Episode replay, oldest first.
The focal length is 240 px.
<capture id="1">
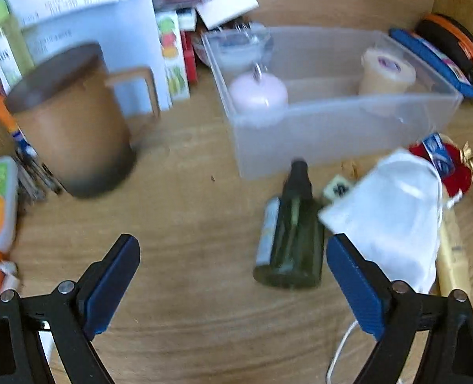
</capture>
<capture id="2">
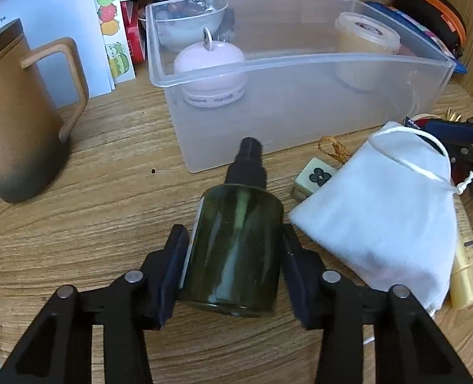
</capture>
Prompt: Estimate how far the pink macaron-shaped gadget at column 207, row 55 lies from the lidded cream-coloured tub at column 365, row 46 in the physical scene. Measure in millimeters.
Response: 137

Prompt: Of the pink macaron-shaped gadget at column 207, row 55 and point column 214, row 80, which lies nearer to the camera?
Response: point column 214, row 80

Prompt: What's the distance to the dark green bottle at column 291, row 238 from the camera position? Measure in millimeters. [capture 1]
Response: 133

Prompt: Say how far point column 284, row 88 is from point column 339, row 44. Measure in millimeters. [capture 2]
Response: 133

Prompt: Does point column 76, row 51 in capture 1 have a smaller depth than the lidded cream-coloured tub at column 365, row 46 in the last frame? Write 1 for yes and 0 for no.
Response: 1

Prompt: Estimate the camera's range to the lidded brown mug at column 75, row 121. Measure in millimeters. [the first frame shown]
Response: 133

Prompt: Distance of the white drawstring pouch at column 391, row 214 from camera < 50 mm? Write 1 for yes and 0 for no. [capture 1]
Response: 0

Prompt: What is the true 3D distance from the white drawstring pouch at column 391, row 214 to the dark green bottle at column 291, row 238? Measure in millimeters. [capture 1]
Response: 64

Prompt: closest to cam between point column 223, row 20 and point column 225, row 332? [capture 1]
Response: point column 225, row 332

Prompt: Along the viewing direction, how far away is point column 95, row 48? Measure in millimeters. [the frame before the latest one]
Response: 129

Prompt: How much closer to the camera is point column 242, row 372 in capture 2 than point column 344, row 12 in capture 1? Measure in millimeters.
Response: 211

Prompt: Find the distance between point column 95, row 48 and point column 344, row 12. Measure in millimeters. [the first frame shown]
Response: 401

